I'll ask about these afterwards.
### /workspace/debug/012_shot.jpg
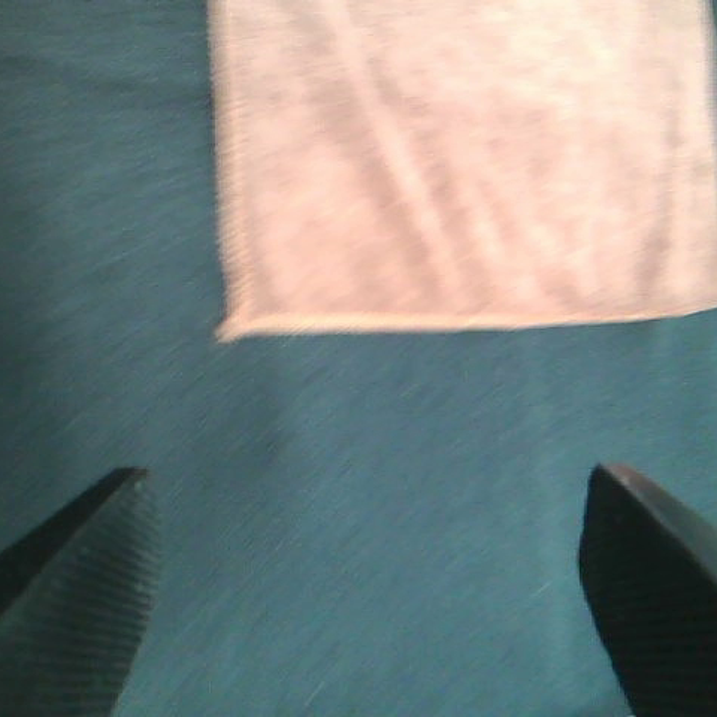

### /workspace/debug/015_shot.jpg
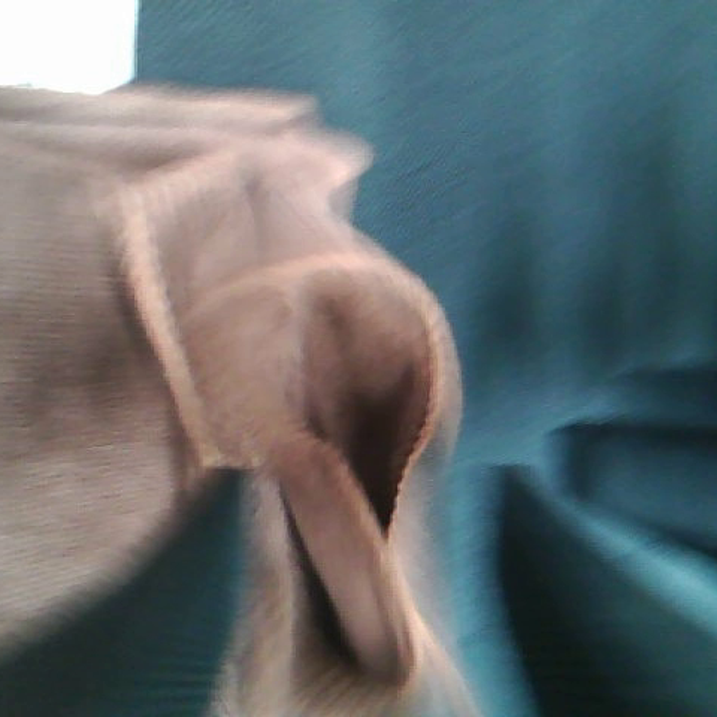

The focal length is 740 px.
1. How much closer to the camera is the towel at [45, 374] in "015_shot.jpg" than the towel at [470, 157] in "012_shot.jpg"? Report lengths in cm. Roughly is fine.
17
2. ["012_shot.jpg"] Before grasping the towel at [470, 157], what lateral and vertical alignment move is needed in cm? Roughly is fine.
5 to the right; 3 up
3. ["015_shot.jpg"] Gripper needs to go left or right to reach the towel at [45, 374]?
left
